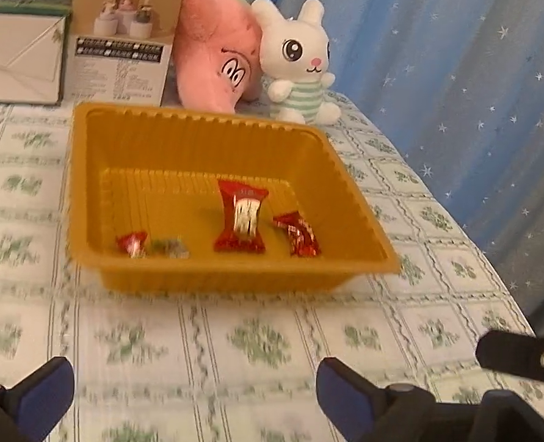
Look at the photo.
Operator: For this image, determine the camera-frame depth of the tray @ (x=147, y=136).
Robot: 0.446 metres
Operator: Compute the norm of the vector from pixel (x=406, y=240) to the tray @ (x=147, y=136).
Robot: 0.323 metres
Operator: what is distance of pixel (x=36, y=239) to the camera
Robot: 0.355 metres
